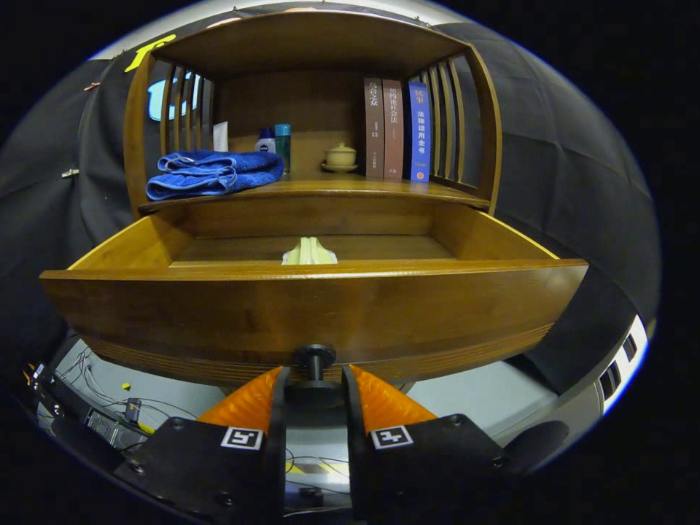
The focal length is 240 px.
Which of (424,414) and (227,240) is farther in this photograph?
(227,240)

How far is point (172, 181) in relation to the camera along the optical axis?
247 millimetres

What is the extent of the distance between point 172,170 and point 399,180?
393 millimetres

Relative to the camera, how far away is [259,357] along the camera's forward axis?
0.14m

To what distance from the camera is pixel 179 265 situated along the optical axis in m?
0.32

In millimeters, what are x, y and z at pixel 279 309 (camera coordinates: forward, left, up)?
(123, 38, -29)

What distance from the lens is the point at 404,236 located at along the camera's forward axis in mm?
440

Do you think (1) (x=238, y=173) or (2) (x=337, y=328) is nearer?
(2) (x=337, y=328)

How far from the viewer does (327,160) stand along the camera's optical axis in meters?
0.49

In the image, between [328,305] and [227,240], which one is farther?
[227,240]

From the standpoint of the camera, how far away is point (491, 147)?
0.27 metres

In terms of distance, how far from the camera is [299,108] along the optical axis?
0.48m

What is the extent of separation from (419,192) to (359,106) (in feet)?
1.33

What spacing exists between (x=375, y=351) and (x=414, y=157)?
0.42 m

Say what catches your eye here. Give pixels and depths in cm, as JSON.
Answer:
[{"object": "tabletop", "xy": [350, 188], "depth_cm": 29.1}, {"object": "small lidded cup", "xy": [340, 156], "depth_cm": 47.5}, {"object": "folded blue towel", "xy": [214, 173], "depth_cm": 25.7}, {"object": "drawer", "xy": [138, 251], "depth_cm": 23.0}]

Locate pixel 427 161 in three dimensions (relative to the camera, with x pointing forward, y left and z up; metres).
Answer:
(0.421, -0.161, 0.230)

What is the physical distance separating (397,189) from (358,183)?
67 mm

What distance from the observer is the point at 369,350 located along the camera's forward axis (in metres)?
0.15
